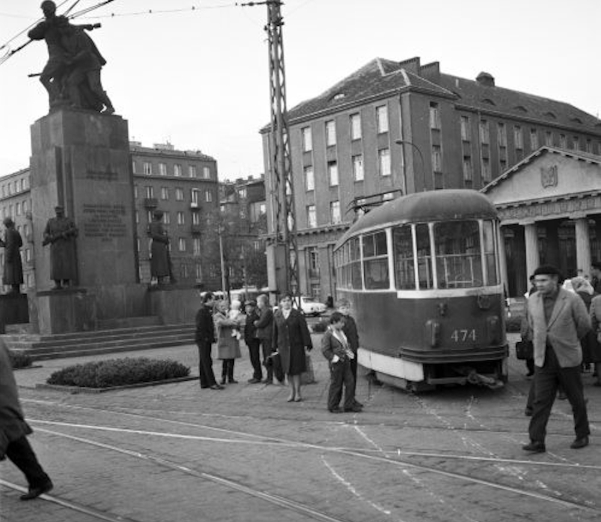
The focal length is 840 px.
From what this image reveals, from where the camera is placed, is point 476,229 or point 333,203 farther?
point 333,203

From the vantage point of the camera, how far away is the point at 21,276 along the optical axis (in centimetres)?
2959

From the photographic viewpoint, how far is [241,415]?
40.7 feet

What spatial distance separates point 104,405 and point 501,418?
6.83 metres

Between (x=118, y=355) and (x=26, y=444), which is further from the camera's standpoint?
(x=118, y=355)

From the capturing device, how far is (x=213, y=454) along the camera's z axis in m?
9.13

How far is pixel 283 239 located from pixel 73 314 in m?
10.1

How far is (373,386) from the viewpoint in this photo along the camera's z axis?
1520 centimetres

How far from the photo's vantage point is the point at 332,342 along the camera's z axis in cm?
1224

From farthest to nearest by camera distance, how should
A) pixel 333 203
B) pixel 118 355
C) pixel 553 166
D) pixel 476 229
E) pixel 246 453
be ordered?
pixel 333 203, pixel 553 166, pixel 118 355, pixel 476 229, pixel 246 453

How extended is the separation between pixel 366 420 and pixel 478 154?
60483 millimetres

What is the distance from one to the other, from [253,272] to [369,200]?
71.3ft

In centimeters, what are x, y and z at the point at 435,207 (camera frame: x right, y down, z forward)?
(212, -83, 1311)

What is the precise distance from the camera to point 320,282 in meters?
69.6

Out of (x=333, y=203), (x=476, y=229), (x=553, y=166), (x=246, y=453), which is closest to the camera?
(x=246, y=453)

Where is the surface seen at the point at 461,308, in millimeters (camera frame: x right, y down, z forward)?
(2427, 712, 12617)

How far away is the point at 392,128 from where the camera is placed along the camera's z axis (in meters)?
62.4

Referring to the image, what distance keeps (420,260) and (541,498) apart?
669cm

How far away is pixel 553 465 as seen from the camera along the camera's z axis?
25.5 ft

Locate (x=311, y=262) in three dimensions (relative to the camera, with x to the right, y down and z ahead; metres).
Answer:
(0.89, 0.13, 70.62)

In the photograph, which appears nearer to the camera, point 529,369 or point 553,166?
point 529,369

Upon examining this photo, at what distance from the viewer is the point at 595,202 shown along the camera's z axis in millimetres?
54969

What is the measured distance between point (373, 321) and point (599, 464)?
7.21 m
